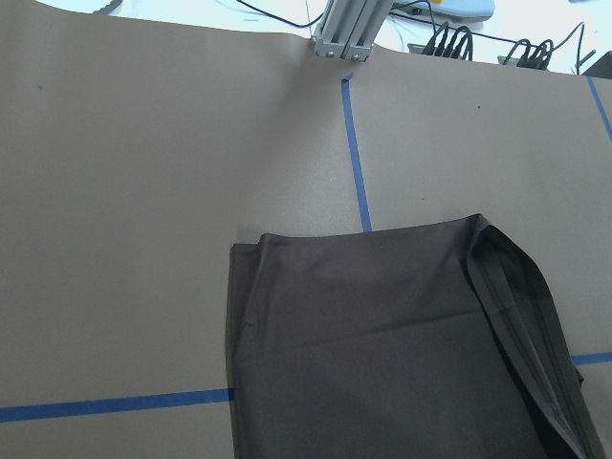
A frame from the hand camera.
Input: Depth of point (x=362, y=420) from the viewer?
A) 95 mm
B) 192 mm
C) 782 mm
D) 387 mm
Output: D
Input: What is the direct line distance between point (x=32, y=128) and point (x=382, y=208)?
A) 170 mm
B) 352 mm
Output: B
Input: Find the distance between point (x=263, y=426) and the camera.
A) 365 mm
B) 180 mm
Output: A
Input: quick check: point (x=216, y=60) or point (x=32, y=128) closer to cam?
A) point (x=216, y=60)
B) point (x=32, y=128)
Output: B
